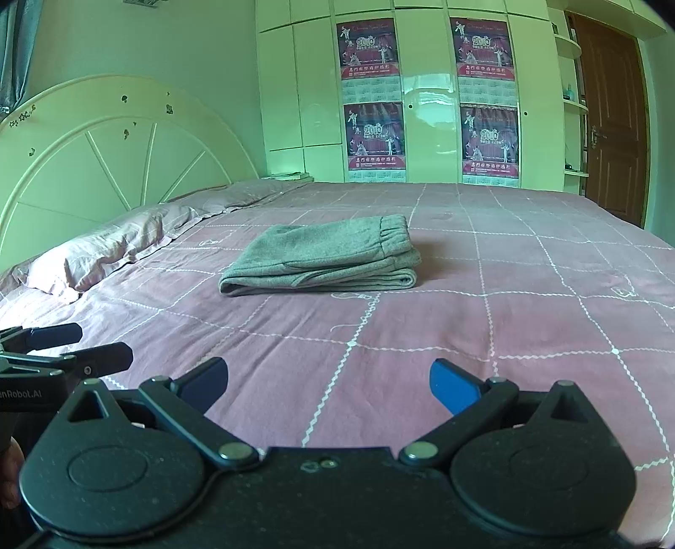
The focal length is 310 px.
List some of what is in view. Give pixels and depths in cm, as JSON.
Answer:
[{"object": "pink checked bedcover", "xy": [506, 321], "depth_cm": 33.7}]

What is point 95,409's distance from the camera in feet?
0.221

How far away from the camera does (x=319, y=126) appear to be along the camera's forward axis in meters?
1.894

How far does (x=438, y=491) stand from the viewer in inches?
1.77

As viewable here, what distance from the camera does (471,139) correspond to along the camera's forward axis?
163.9 centimetres

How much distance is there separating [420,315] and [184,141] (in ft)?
4.684

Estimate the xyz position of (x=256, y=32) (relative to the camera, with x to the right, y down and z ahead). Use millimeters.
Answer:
(-532, -1801, 1648)

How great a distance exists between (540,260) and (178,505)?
0.622 meters

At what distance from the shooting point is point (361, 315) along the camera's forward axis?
38.4 cm

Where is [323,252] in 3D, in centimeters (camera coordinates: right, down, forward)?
(-1.2, -5.4, 48.5)

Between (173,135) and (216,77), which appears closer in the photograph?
(173,135)

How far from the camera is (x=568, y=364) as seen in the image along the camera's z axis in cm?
24.7

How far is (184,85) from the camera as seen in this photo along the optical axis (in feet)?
3.984

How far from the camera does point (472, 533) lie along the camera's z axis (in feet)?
0.112

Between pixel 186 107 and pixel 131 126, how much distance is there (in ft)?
1.199

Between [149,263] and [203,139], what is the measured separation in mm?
1056

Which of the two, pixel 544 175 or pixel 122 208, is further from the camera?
pixel 544 175

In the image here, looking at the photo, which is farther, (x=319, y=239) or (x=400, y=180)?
(x=400, y=180)
